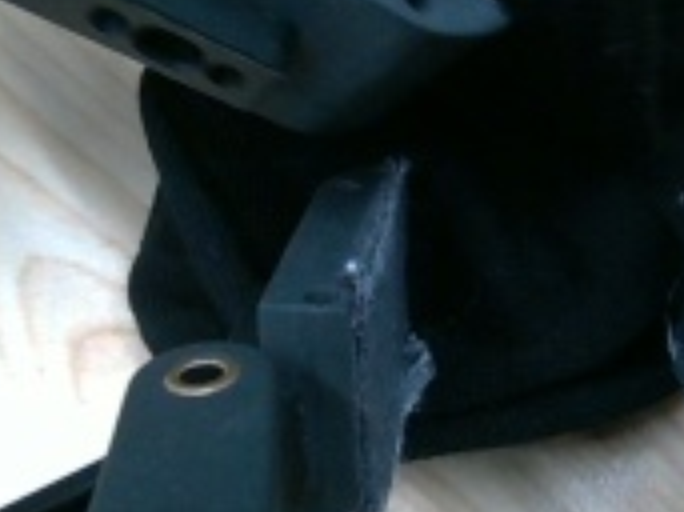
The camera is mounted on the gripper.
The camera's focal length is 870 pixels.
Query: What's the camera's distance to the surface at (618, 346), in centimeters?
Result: The camera is 9.3 cm from the surface at (618, 346).
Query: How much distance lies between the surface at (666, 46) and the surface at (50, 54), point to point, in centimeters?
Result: About 10.3 cm, straight-line.
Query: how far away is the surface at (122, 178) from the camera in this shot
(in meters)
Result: 0.135 m or so.
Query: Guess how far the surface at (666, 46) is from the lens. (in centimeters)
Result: It's about 8.5 cm away.
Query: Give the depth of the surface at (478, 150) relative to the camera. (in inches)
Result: Somewhere near 3.9 in.
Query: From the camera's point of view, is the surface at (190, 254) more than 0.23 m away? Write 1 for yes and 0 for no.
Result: 0
